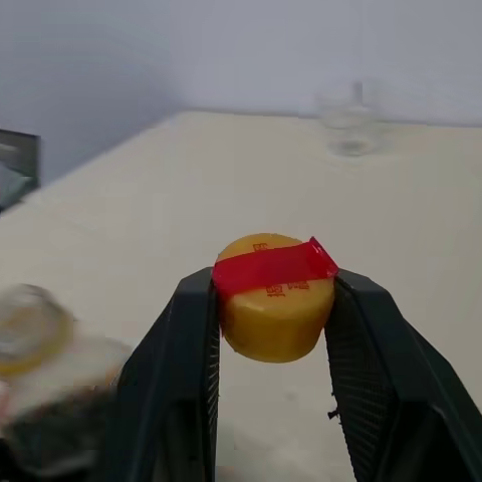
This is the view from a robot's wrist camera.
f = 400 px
A grasp on the yellow cap at <275, 310> requires a jaw opening of about 0.024 metres.
The z-distance from the camera to the yellow cap at <275, 310> is 0.079 metres.
